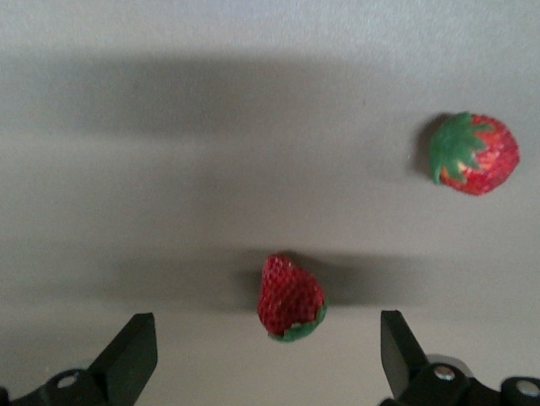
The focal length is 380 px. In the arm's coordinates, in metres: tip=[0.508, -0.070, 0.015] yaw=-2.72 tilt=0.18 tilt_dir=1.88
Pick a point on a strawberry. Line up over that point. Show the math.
Strawberry: at (473, 152)
Where the gripper would land: (269, 319)
Offset right in the picture ≈ 0.074 m
Offset up in the picture ≈ 0.075 m
Picture right, in the arm's axes = (cos(yaw), sin(yaw)) = (cos(-2.72), sin(-2.72)) = (-0.912, -0.409)
Picture up, in the arm's axes = (-sin(yaw), cos(yaw)) = (0.409, -0.912)
Move = offset right * picture right + offset up * picture up = 0.074 * (-0.912, -0.409) + 0.075 * (0.409, -0.912) = (-0.037, -0.099) m
New position = tip + move = (0.508, -0.070) + (-0.037, -0.099) = (0.471, -0.169) m
Length of the move = sqrt((-0.037)^2 + (-0.099)^2) = 0.106 m
Lined up already (within 0.02 m)? 0.106 >= 0.02, so no
